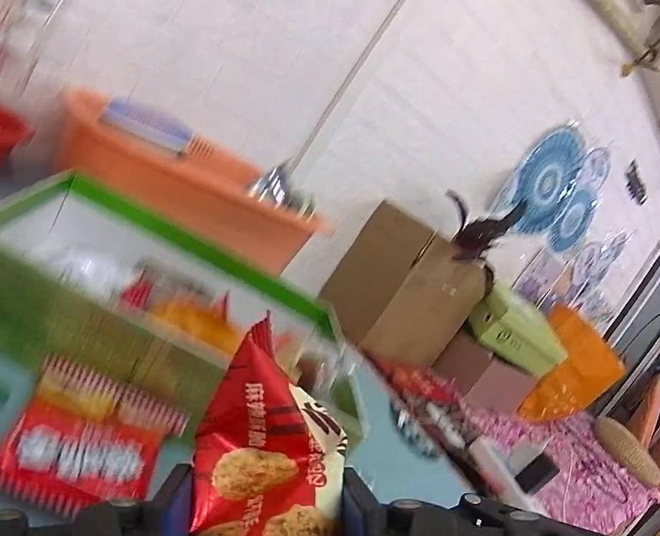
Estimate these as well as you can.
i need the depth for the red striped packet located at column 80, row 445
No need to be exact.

22 cm

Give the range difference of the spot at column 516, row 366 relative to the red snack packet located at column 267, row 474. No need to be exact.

101 cm

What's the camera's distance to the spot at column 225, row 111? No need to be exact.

74 cm

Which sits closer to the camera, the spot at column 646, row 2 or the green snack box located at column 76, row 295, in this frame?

The green snack box located at column 76, row 295

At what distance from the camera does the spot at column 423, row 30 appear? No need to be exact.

84 cm

